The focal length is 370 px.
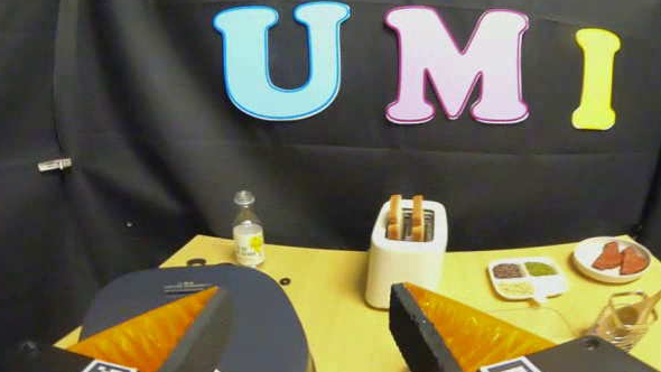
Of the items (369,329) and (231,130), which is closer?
(369,329)

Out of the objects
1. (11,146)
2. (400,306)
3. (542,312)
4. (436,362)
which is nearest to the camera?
(436,362)

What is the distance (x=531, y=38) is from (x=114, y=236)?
126.4 centimetres

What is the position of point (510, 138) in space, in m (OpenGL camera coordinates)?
(0.422, 0.110, -0.757)

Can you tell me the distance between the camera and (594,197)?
2.488 feet

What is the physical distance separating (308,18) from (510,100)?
1.706ft

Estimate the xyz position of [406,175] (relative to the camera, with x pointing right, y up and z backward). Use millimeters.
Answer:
(176, 25, -821)

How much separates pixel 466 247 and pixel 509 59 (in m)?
0.522

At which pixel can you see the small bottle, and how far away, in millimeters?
(248, 241), 702 millimeters

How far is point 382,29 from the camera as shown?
2.383 feet

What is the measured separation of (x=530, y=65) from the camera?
688 millimetres

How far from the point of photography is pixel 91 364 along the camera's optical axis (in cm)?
7.1

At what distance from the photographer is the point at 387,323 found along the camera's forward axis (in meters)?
0.566

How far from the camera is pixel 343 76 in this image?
0.772 meters

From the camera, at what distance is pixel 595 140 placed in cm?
71.0

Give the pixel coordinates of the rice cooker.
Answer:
(238, 355)

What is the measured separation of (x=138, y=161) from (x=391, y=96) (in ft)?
2.270

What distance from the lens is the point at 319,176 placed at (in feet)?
2.769

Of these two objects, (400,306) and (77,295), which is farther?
(77,295)
